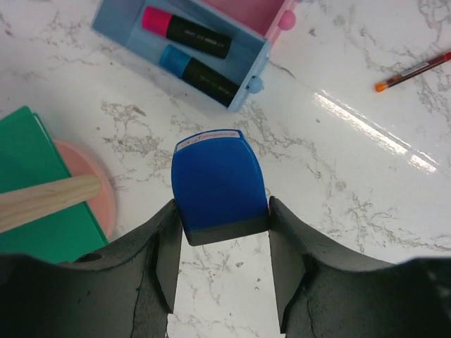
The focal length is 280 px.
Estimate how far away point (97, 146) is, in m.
0.36
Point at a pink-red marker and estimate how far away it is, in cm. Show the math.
Location: (176, 28)
Endpoints: (143, 15), (228, 49)
Size in the image = √((228 - 143)² + (49 - 15)²) = 92 px
Real size ≈ 10.6 cm
Distance = focal length · real size / size in the image = 280 · 10.6 / 92 = 32.3 cm
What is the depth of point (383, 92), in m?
0.32
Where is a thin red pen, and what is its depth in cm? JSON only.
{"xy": [407, 74], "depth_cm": 31.1}
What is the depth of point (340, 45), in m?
0.32
